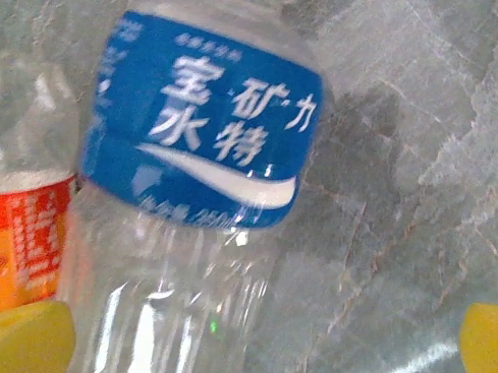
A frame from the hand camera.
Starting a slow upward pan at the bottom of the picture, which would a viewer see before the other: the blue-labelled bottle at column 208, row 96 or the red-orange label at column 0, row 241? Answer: the red-orange label
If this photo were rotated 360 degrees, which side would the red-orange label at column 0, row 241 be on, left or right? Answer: left
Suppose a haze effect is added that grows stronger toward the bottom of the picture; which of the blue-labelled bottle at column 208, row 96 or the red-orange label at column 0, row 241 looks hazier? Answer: the red-orange label
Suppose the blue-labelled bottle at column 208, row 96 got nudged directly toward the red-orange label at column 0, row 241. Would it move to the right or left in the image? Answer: left
